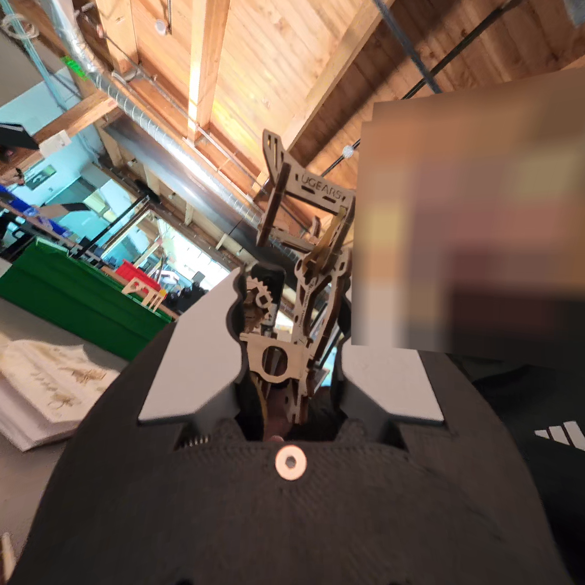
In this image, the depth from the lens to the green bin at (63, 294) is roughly 41.1 centimetres.
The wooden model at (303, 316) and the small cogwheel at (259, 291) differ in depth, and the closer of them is the wooden model.
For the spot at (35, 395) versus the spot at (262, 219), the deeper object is the spot at (35, 395).
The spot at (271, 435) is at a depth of 15.5 centimetres.
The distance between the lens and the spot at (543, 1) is 147.4 centimetres.
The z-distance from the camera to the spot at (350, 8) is 196.0 centimetres.
